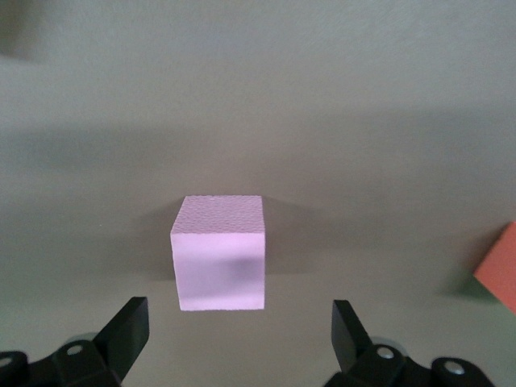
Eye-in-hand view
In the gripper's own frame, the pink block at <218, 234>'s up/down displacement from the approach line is 0.038 metres up.
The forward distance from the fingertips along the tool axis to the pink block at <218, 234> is 0.026 metres.
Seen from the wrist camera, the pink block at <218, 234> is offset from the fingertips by 0.015 metres to the left.
